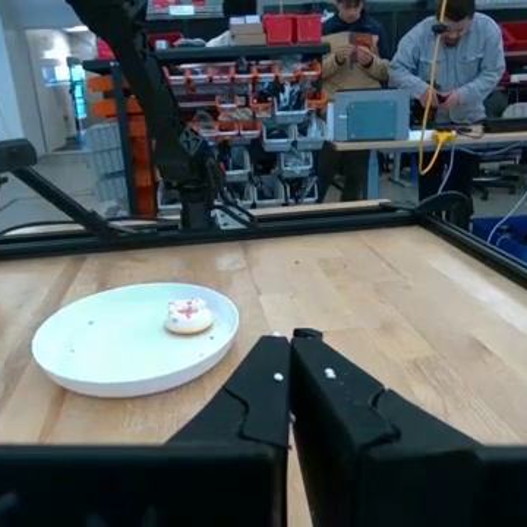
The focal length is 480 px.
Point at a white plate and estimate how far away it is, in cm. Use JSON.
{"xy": [110, 353], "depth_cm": 45.2}
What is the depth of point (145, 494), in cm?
3.6
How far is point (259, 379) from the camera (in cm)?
7.8
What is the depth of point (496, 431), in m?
0.330
